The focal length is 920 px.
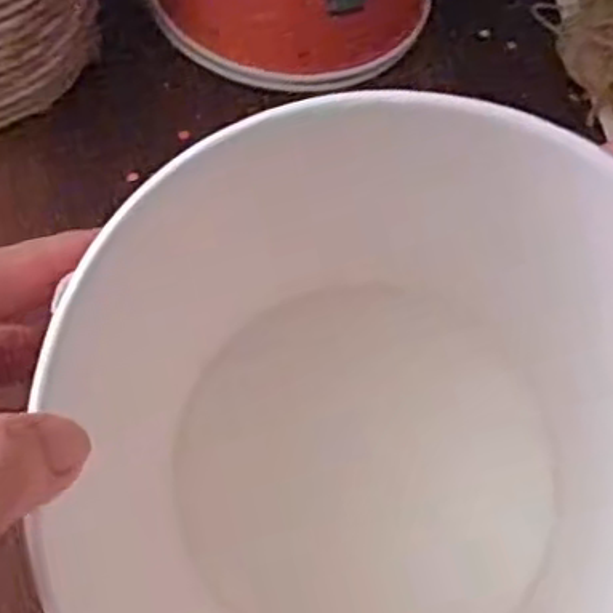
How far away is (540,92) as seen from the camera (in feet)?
1.720

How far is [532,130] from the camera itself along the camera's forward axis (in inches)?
8.41

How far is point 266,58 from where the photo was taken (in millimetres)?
476

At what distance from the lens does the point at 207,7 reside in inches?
18.41

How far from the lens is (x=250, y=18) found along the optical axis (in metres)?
0.462

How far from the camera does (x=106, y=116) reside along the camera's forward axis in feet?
1.604

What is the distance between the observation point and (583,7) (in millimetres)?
549

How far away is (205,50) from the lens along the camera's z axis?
48.6cm

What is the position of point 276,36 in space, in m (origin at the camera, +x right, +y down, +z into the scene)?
(-0.016, -0.138, 0.464)

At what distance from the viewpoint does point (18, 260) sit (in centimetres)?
20.9
